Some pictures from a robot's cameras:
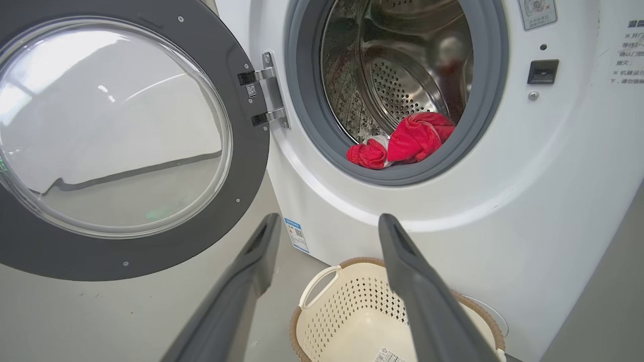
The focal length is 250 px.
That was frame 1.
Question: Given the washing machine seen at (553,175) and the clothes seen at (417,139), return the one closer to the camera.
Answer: Should be the washing machine.

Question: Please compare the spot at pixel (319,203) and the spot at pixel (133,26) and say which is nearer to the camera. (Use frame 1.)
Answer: Closer: the spot at pixel (133,26)

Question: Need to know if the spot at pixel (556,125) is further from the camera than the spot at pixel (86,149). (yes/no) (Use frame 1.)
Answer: no

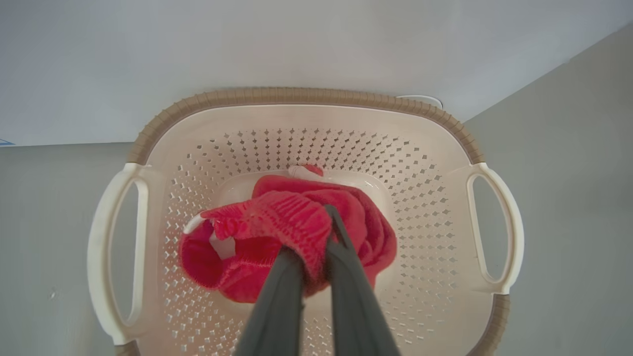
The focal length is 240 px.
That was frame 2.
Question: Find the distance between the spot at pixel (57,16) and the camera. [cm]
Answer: About 12.4 cm from the camera.

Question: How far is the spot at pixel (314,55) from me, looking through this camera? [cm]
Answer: It's about 19.2 cm away.

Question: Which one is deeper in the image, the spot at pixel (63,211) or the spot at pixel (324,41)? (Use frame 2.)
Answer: The spot at pixel (63,211) is farther.

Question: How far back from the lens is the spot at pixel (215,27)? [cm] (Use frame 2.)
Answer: Roughly 15.3 cm.

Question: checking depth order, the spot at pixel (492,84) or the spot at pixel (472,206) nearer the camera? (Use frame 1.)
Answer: It looks like the spot at pixel (492,84) is nearer.

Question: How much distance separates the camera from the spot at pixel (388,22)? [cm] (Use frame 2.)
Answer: Depth: 16.7 cm.

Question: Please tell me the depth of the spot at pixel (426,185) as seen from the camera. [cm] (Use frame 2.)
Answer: Roughly 22.5 cm.

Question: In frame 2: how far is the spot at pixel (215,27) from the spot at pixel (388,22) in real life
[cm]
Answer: Just about 11.8 cm.

